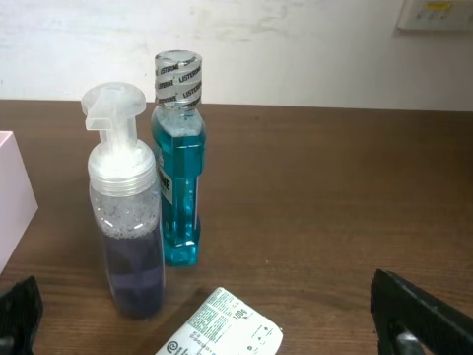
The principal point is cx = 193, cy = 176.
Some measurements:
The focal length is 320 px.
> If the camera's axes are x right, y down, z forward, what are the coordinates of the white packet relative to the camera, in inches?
(0.8, 3.9, 8.2)
